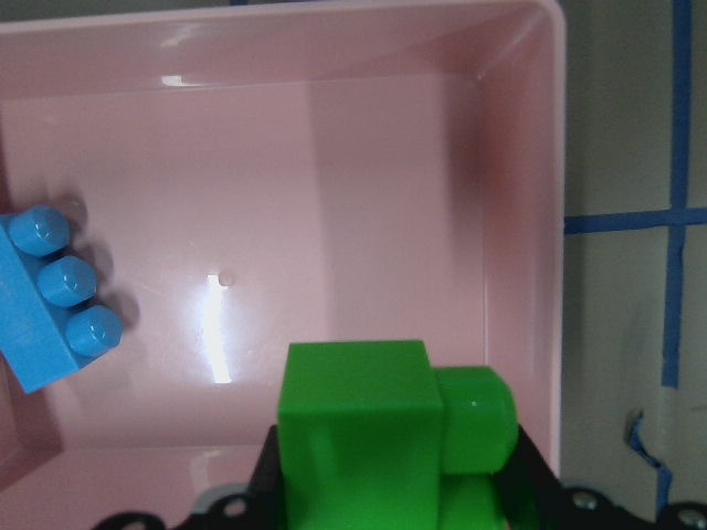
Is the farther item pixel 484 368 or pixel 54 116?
pixel 54 116

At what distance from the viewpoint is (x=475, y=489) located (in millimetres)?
134

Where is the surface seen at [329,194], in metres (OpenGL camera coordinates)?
(-0.015, 0.041, -0.297)

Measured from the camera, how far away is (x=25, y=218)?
0.919 feet

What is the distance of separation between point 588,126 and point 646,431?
19.1 cm

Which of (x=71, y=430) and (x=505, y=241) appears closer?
(x=505, y=241)

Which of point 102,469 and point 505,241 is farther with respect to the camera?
point 102,469

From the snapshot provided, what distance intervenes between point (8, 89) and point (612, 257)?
35.1 centimetres

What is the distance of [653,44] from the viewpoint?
10.98 inches

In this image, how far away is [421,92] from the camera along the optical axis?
0.286 meters

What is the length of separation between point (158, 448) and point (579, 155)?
0.314 meters

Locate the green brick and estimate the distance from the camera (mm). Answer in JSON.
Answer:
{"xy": [366, 424], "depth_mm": 117}

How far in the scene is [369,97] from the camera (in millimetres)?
287

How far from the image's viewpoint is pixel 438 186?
293 mm

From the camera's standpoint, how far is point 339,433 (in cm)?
11.8

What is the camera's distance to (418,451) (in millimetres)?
121

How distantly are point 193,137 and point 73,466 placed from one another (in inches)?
8.62

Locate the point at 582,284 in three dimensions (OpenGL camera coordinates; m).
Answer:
(0.134, -0.011, -0.304)
